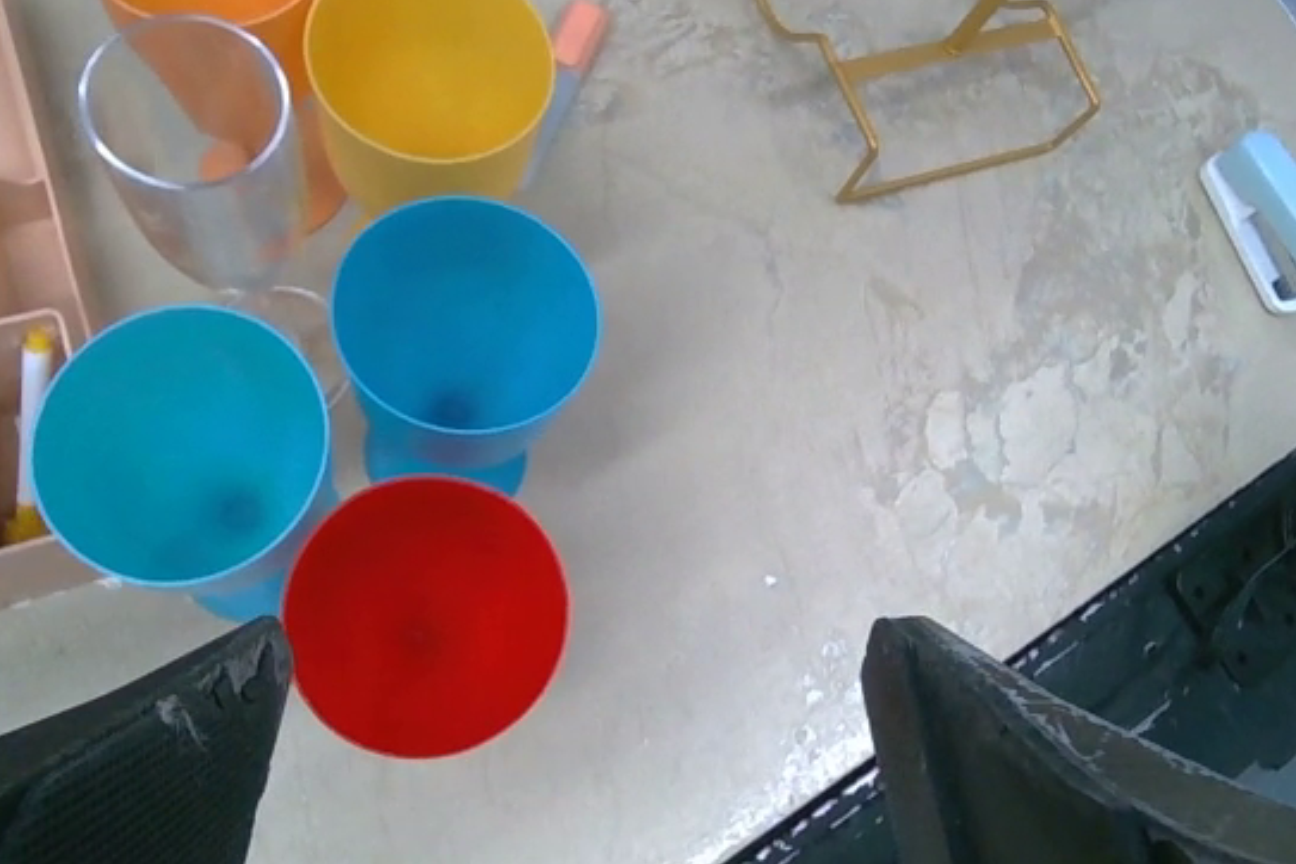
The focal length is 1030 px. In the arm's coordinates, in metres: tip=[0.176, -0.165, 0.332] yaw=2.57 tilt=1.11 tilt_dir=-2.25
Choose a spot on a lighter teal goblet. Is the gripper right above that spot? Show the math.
Lighter teal goblet: pixel (177, 449)
Where the gripper would land: (500, 695)
Gap right in the image: about -0.114 m
Gap up in the image: about 0.085 m
Image right, in the arm's axes = (cos(yaw), sin(yaw)) = (cos(2.57), sin(2.57)) = (-0.841, 0.541)
Image up, in the arm's axes = (-sin(yaw), cos(yaw)) = (-0.541, -0.841)
Move = gap right * image right + gap up * image up = -0.114 * (-0.841, 0.541) + 0.085 * (-0.541, -0.841) = (0.050, -0.133) m
Goal = tip + move = (0.176, -0.165) + (0.050, -0.133) = (0.226, -0.298) m
Distance to move = sqrt(0.050^2 + (-0.133)^2) = 0.142 m
Lined up (within 0.02 m)? 0.142 >= 0.02, so no
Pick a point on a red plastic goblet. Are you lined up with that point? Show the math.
Red plastic goblet: pixel (423, 614)
Where the gripper would land: (500, 695)
Gap right in the image: about -0.025 m
Gap up in the image: about 0.034 m
Image right, in the arm's axes = (cos(yaw), sin(yaw)) = (cos(2.57), sin(2.57)) = (-0.841, 0.541)
Image up, in the arm's axes = (-sin(yaw), cos(yaw)) = (-0.541, -0.841)
Move = gap right * image right + gap up * image up = -0.025 * (-0.841, 0.541) + 0.034 * (-0.541, -0.841) = (0.003, -0.042) m
Goal = tip + move = (0.176, -0.165) + (0.003, -0.042) = (0.179, -0.207) m
Distance to move = sqrt(0.003^2 + (-0.042)^2) = 0.042 m
Lined up (within 0.02 m)? 0.042 >= 0.02, so no
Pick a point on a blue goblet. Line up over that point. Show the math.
Blue goblet: pixel (464, 337)
Where the gripper would land: (500, 695)
Gap right in the image: about -0.016 m
Gap up in the image: about 0.138 m
Image right, in the arm's axes = (cos(yaw), sin(yaw)) = (cos(2.57), sin(2.57)) = (-0.841, 0.541)
Image up, in the arm's axes = (-sin(yaw), cos(yaw)) = (-0.541, -0.841)
Move = gap right * image right + gap up * image up = -0.016 * (-0.841, 0.541) + 0.138 * (-0.541, -0.841) = (-0.061, -0.125) m
Goal = tip + move = (0.176, -0.165) + (-0.061, -0.125) = (0.115, -0.290) m
Distance to move = sqrt((-0.061)^2 + (-0.125)^2) = 0.139 m
Lined up to begin with (within 0.02 m)? 0.139 >= 0.02, so no
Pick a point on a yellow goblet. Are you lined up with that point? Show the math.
Yellow goblet: pixel (428, 77)
Where the gripper would land: (500, 695)
Gap right in the image: about -0.037 m
Gap up in the image: about 0.237 m
Image right, in the arm's axes = (cos(yaw), sin(yaw)) = (cos(2.57), sin(2.57)) = (-0.841, 0.541)
Image up, in the arm's axes = (-sin(yaw), cos(yaw)) = (-0.541, -0.841)
Move = gap right * image right + gap up * image up = -0.037 * (-0.841, 0.541) + 0.237 * (-0.541, -0.841) = (-0.097, -0.219) m
Goal = tip + move = (0.176, -0.165) + (-0.097, -0.219) = (0.079, -0.384) m
Distance to move = sqrt((-0.097)^2 + (-0.219)^2) = 0.240 m
Lined up (within 0.02 m)? 0.240 >= 0.02, so no
